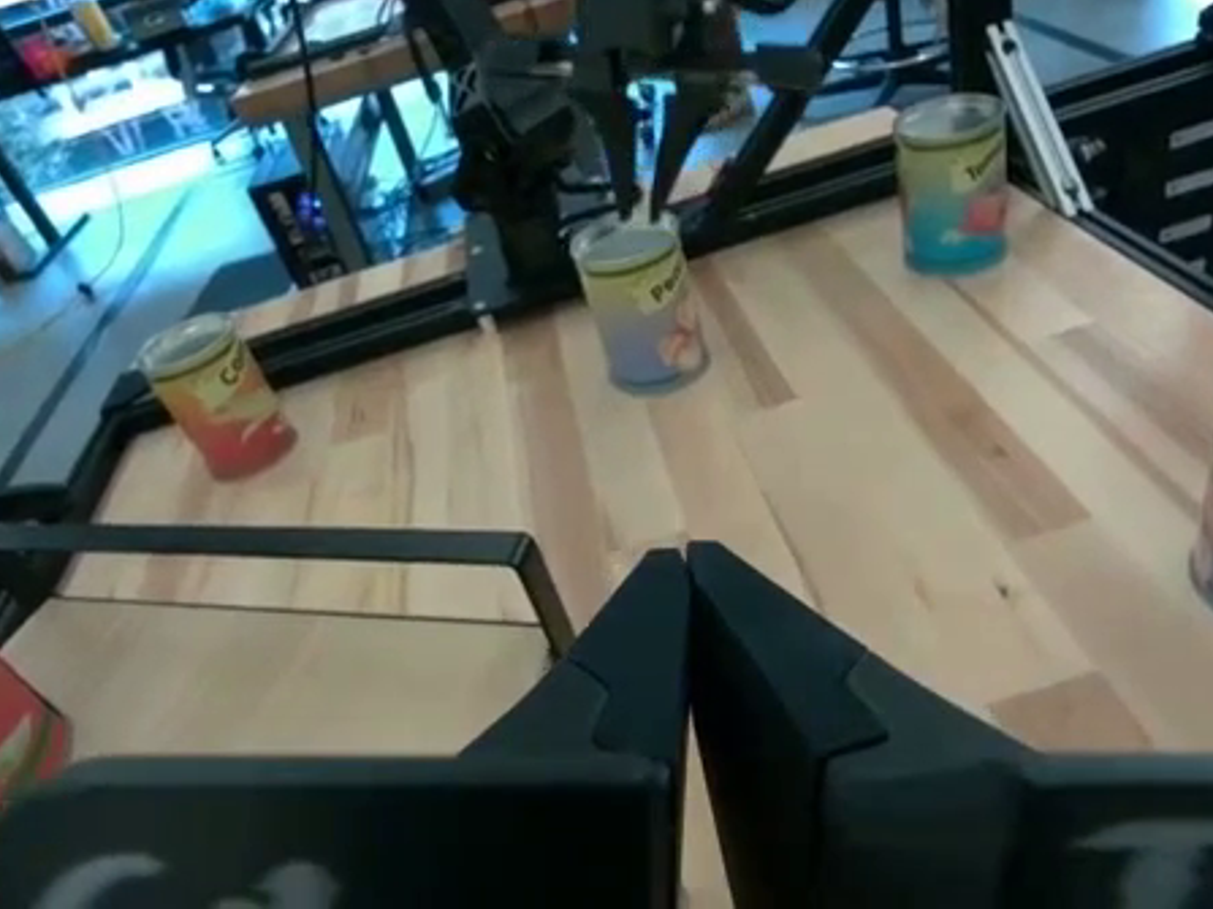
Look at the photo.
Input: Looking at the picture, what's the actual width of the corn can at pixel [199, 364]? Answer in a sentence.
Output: I'd put it at 0.061 meters.
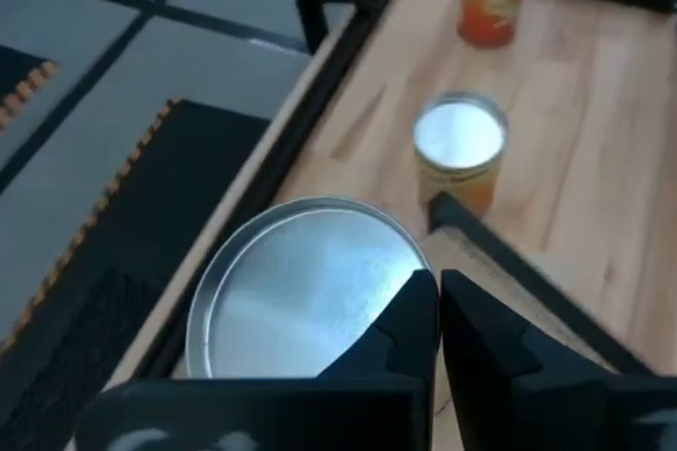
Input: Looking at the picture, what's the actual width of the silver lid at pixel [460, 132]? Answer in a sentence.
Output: I'd put it at 0.066 meters.
